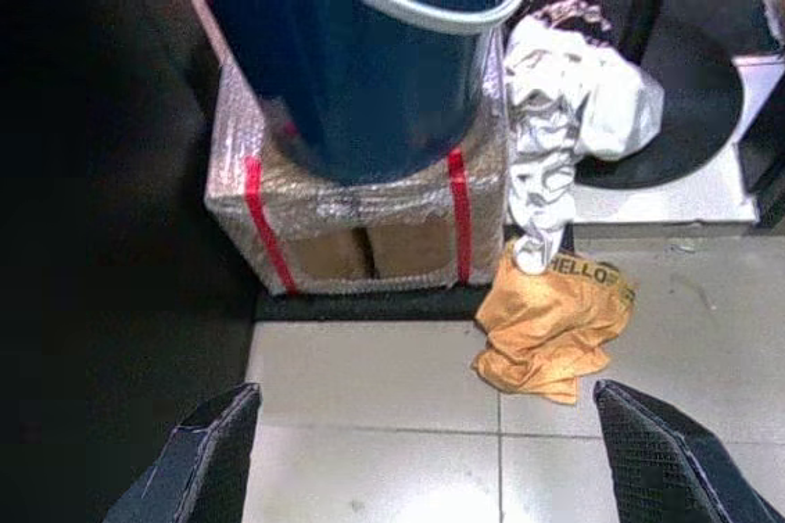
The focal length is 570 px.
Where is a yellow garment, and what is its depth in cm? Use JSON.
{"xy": [548, 322], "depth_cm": 72.6}
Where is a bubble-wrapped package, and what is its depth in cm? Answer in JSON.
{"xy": [314, 235], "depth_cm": 64.5}
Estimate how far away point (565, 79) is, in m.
0.714
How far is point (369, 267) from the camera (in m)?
0.729
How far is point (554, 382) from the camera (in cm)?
73.6
